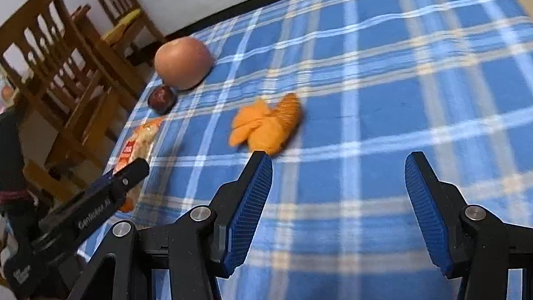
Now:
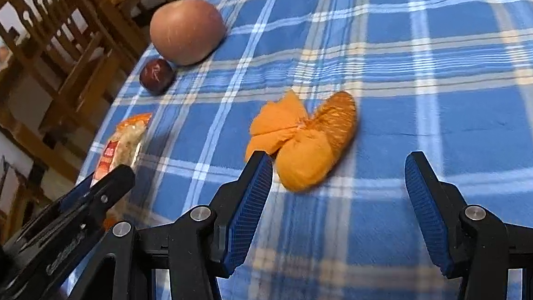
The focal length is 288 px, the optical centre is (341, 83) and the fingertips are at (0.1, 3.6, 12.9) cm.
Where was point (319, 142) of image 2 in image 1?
[274, 123]
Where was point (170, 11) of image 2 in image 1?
[170, 48]
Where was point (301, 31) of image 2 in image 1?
[268, 56]
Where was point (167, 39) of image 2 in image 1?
[169, 70]
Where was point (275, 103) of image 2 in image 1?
[249, 106]
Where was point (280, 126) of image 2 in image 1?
[251, 119]
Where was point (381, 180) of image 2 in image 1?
[317, 148]
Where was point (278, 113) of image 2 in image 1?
[250, 111]
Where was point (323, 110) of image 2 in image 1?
[277, 105]
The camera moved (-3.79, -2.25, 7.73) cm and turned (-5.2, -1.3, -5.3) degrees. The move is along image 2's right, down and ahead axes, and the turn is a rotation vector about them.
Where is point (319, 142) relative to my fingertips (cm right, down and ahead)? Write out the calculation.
Same point in image 1: (274, 123)
Lens distortion: small
Corrected for the turn = (274, 123) rotated by (5.2, 1.3, 5.3) degrees = (279, 91)
Shift in y = 91 - 142 = -51 px
Pixels from centre = 91 - 83 = 8 px
Depth = (focal length · move down - pixels from centre · move ahead) / shift = (288 · (-2.25) - 8 · 7.73) / (-51) = (-648 - 61.84) / (-51) = -709.84 / (-51) = 13.9 cm
Right of the camera = (x - centre x) · depth / focal length = (319 - 341) · 13.9 / 288 = -1.1 cm
Down from the camera = (y - centre y) · depth / focal length = (142 - 83) · 13.9 / 288 = 2.8 cm
From the fingertips = (right, down, depth) - fingertips = (-1.1, 2.8, 13.9) - (0.1, 3.6, 12.9) = (-1.2, -0.8, 1.0) cm
Would closing now pinch that exact spot? maybe
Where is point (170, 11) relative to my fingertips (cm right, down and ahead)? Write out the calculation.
Same point in image 1: (170, 48)
Lens distortion: too large to triangulate
Depth by eye ≈ 23.6 cm
Right of the camera ≈ -16.5 cm
Down from the camera ≈ -6.9 cm
From the fingertips = (right, down, depth) - fingertips = (-16.5, -6.9, 23.6) - (0.1, 3.6, 12.9) = (-16.6, -10.5, 10.7) cm
Would closing now pinch that exact spot? no
